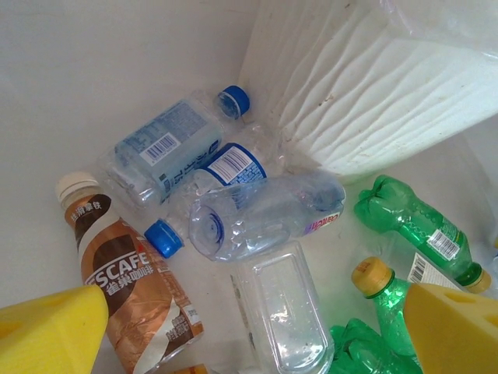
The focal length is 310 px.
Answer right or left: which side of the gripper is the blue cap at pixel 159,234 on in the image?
Left.

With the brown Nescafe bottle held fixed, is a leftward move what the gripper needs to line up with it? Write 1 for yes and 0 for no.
1

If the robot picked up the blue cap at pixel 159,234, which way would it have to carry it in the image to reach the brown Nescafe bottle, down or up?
Down.

